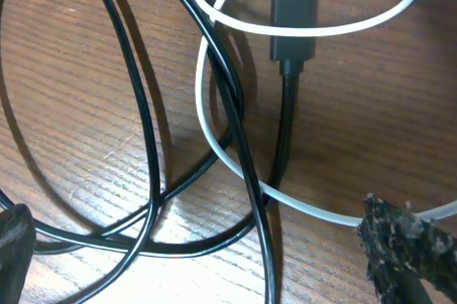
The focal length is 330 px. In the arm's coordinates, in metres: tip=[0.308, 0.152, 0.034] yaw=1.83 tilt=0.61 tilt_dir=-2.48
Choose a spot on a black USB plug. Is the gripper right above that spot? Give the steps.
Black USB plug: at (294, 7)
Going straight down, the gripper lands at: (219, 217)
Offset right in the image ≈ 0.032 m
Offset up in the image ≈ 0.083 m
Image right, in the arm's axes = (cos(yaw), sin(yaw)) = (cos(1.83), sin(1.83)) = (-0.256, 0.967)
Image up, in the arm's axes = (-sin(yaw), cos(yaw)) = (-0.967, -0.256)
Move = offset right × image right + offset up × image up = 0.032 × (-0.256, 0.967) + 0.083 × (-0.967, -0.256) = (-0.088, 0.010) m
Target = tip + move = (0.308, 0.152) + (-0.088, 0.010) = (0.220, 0.162) m
Distance to move = √((-0.088)² + 0.010²) = 0.089 m
Lined up (within 0.02 m)? 0.089 ≥ 0.02, so no
